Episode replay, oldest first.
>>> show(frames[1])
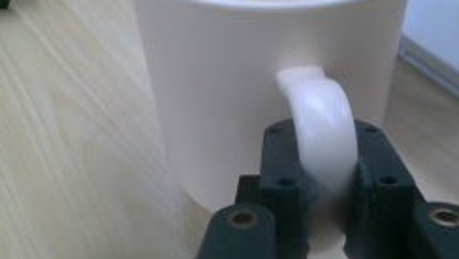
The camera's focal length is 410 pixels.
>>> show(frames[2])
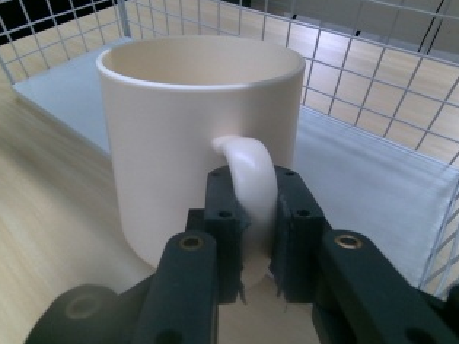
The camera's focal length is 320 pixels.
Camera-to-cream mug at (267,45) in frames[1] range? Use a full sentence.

The camera's distance to the cream mug at (267,45) in frames[1] comes out to 88 mm.

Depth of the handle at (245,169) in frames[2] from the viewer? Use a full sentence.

The handle at (245,169) in frames[2] is at a depth of 83 mm.

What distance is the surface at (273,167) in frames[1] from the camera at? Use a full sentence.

From the lens, the surface at (273,167) in frames[1] is about 81 mm away.

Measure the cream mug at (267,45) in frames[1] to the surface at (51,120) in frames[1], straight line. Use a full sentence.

A straight line from the cream mug at (267,45) in frames[1] to the surface at (51,120) in frames[1] would be 164 mm long.

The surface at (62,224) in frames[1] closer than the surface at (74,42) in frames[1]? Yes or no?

Yes

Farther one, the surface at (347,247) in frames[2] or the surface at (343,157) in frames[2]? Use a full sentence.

Between the surface at (347,247) in frames[2] and the surface at (343,157) in frames[2], the greater distance from the camera belongs to the surface at (343,157) in frames[2].

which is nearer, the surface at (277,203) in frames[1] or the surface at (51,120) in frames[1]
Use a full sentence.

In the comparison between the surface at (277,203) in frames[1] and the surface at (51,120) in frames[1], the closer to the camera is the surface at (277,203) in frames[1].

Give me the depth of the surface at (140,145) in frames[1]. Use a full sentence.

The camera's distance to the surface at (140,145) in frames[1] comes out to 205 mm.

